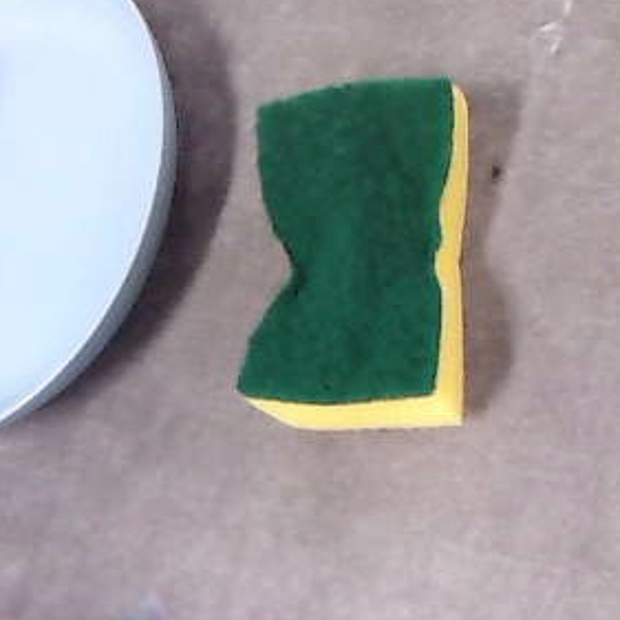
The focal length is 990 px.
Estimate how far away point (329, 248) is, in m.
0.297
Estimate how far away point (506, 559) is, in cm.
29.3
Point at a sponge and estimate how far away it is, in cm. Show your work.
Pixel: (356, 347)
Endpoints: (350, 427), (356, 85)
Size in the image = √((356 − 350)² + (427 − 85)²) = 342 px
Actual size ≈ 10.3 cm
Distance = focal length × actual size ÷ size in the image = 990 × 10.3 ÷ 342 = 29.8 cm
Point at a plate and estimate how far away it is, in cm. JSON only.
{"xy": [3, 104], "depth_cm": 40.2}
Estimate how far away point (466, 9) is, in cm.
33.2
